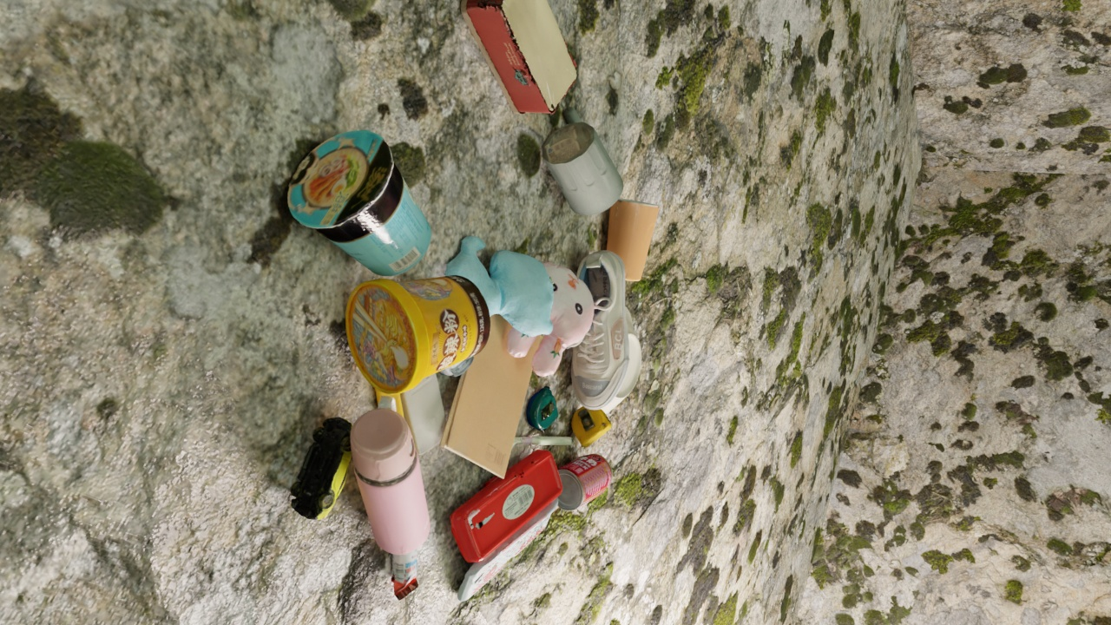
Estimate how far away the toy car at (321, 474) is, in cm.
81.6
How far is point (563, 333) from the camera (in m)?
1.06
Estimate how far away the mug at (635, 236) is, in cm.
124.9
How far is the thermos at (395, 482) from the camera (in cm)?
84.8
